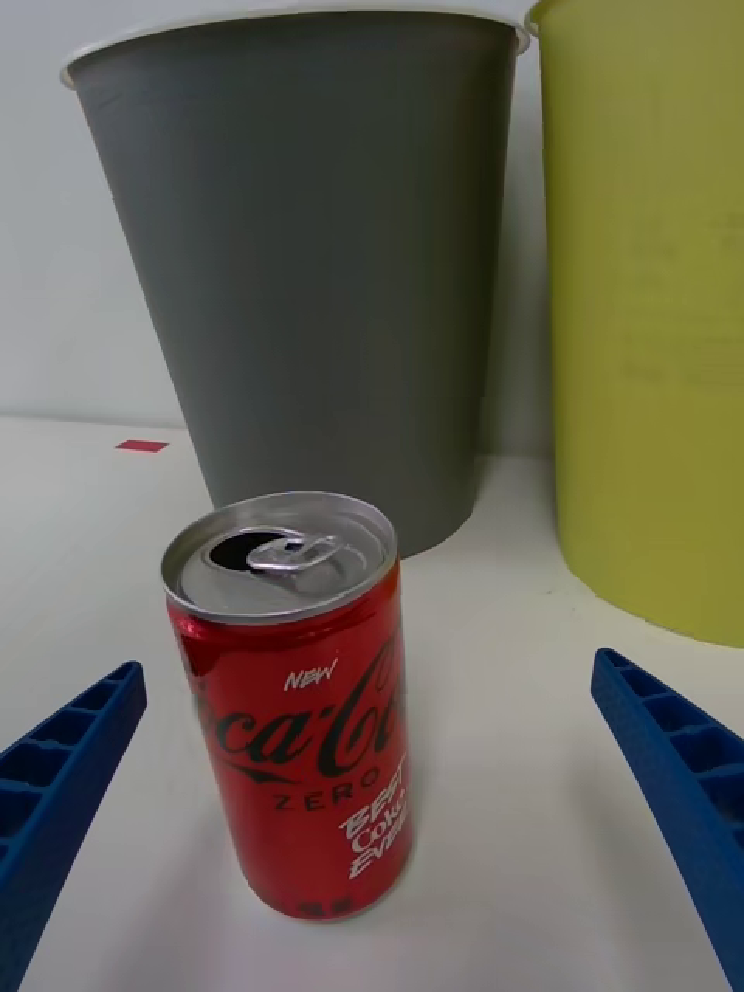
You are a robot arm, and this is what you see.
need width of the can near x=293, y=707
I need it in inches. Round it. Approximately 2 inches.
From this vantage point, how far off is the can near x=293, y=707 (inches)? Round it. Looks like 5 inches.
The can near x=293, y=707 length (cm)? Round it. 11 centimeters end to end.
